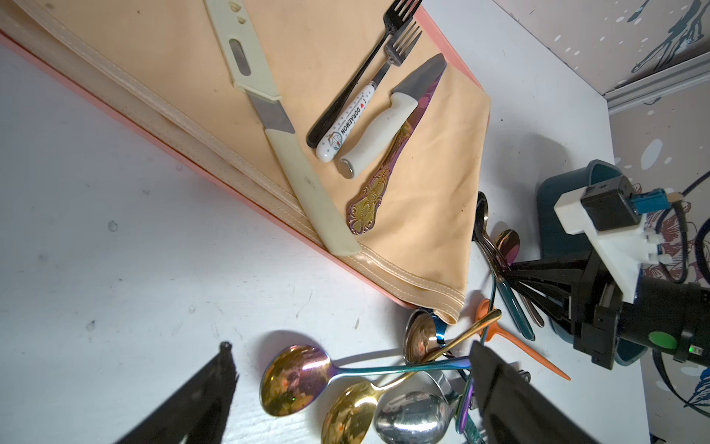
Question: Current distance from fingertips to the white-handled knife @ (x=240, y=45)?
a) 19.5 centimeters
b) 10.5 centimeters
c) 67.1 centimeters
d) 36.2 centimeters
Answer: a

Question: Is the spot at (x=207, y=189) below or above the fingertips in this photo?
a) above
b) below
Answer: a

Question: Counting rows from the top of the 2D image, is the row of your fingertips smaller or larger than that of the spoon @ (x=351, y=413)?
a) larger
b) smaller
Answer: b

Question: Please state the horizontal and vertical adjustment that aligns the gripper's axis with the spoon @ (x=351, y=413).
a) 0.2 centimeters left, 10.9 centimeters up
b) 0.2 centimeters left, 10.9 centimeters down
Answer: b

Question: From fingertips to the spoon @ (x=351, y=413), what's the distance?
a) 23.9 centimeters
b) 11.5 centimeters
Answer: b

